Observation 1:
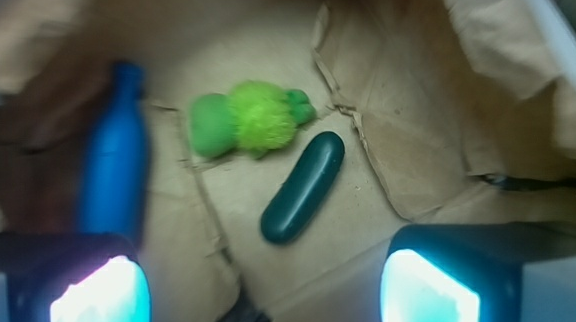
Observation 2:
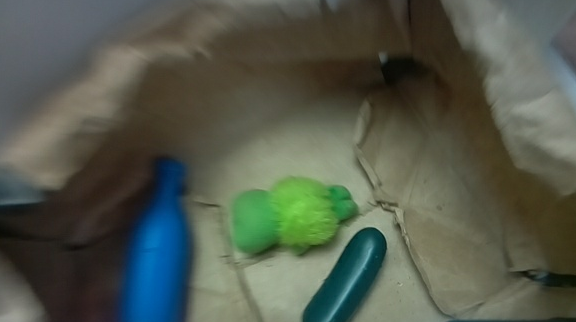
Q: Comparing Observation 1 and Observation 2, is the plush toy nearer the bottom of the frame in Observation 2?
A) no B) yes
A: B
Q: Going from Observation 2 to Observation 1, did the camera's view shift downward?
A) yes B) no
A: A
